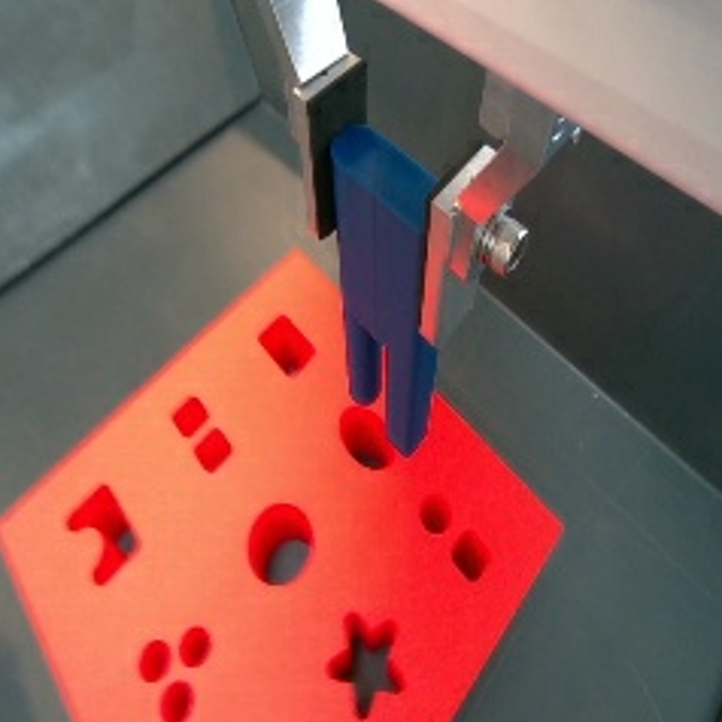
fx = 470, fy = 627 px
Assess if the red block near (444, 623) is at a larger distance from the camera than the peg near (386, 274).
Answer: yes
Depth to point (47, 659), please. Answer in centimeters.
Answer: Around 28.4 cm.
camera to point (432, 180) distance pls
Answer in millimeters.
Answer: Maybe 127 mm.
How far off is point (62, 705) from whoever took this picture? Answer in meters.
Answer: Close to 0.274 m.
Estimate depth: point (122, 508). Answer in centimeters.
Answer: I'd estimate 27.2 cm.
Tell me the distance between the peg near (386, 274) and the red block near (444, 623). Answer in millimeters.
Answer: Just about 163 mm.
